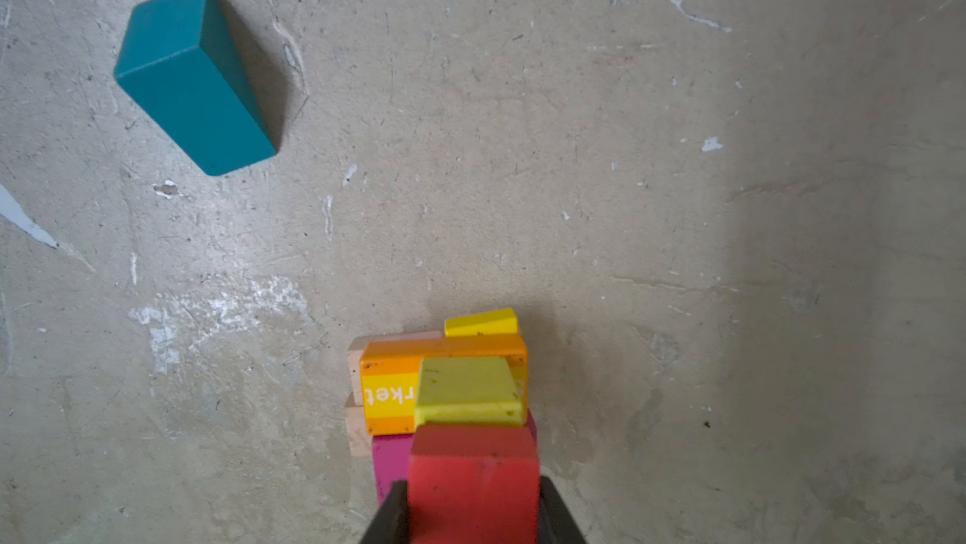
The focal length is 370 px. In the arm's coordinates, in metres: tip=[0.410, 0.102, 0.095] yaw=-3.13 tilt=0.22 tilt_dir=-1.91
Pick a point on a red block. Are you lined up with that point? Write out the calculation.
Red block: at (472, 504)
Spot straight below the gripper: (463, 501)
Gap right in the image ≈ 0.001 m
Gap up in the image ≈ 0.012 m
Image right, in the arm's axes = (cos(yaw), sin(yaw)) = (cos(-3.13), sin(-3.13)) = (-1.000, -0.012)
Image up, in the arm's axes = (-sin(yaw), cos(yaw)) = (0.012, -1.000)
Move = gap right * image right + gap up * image up = 0.001 * (-1.000, -0.012) + 0.012 * (0.012, -1.000) = (-0.001, -0.012) m
New position = tip + move = (0.410, 0.102) + (-0.001, -0.012) = (0.409, 0.090) m
Length of the move = sqrt((-0.001)^2 + (-0.012)^2) = 0.012 m
Lined up (within 0.02 m)? 0.012 < 0.02, so yes
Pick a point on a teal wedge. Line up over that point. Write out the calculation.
Teal wedge: at (193, 82)
Spot straight below the gripper: (463, 501)
Gap right in the image ≈ -0.084 m
Gap up in the image ≈ 0.103 m
Image right, in the arm's axes = (cos(yaw), sin(yaw)) = (cos(-3.13), sin(-3.13)) = (-1.000, -0.012)
Image up, in the arm's axes = (-sin(yaw), cos(yaw)) = (0.012, -1.000)
Move = gap right * image right + gap up * image up = -0.084 * (-1.000, -0.012) + 0.103 * (0.012, -1.000) = (0.085, -0.102) m
New position = tip + move = (0.410, 0.102) + (0.085, -0.102) = (0.495, 0.000) m
Length of the move = sqrt(0.085^2 + (-0.102)^2) = 0.133 m
Lined up before moving (within 0.02 m)? 0.133 >= 0.02, so no
